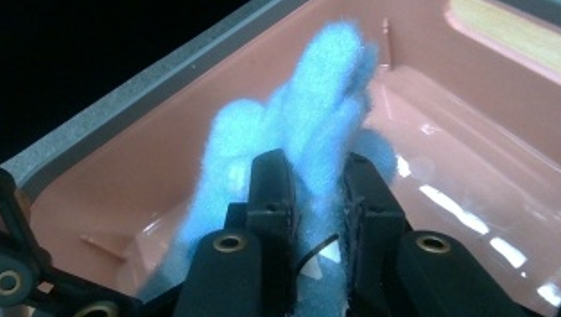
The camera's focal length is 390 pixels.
The camera is separated from the spot at pixel (174, 174) by 25 cm.
The estimated depth of the spot at pixel (262, 47) from the camera is 23 cm.
Along the camera's viewing axis, the spot at pixel (67, 239) is 22 cm out.
The distance between the camera and the spot at pixel (361, 282) comes out to 8 cm.
